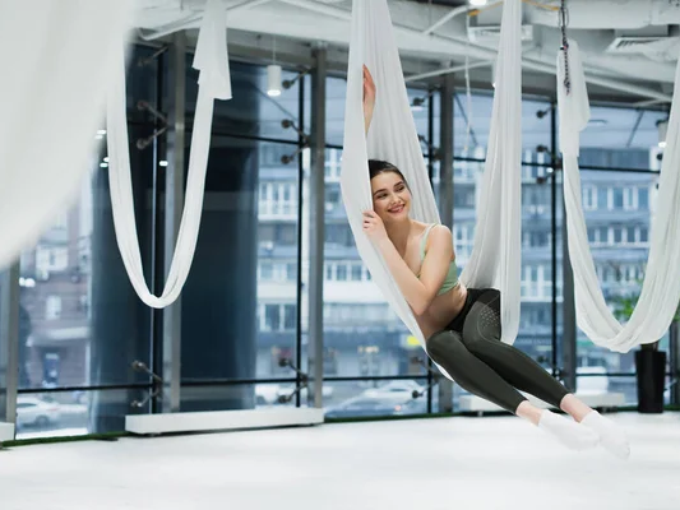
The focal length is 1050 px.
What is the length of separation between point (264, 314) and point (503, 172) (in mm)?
5710

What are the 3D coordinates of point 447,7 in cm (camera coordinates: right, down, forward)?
(100, -231, 978)

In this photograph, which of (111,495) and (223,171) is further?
(223,171)

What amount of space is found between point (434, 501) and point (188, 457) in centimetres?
255

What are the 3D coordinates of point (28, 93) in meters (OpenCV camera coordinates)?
(-0.66, -0.34, 2.24)

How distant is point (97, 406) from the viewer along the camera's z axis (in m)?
9.38

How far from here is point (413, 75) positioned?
1101 centimetres

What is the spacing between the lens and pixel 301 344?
416 inches

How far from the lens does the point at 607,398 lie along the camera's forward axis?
1163 cm

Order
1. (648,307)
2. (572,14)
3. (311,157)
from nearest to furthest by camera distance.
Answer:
(648,307)
(572,14)
(311,157)

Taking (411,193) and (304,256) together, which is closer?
(411,193)

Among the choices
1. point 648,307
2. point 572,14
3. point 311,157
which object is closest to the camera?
point 648,307

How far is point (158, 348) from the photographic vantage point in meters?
9.75

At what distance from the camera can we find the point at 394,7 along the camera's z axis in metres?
9.45

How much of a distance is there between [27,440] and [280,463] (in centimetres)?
253

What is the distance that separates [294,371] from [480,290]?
595 cm

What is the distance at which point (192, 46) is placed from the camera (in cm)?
995

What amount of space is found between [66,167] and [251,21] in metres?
7.30

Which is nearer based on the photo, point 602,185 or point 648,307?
point 648,307

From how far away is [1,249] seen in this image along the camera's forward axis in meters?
2.37

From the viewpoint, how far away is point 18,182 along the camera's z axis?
2324mm

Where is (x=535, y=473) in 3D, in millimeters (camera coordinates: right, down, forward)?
(1252, 1404, 6754)

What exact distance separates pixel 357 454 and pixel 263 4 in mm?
3912
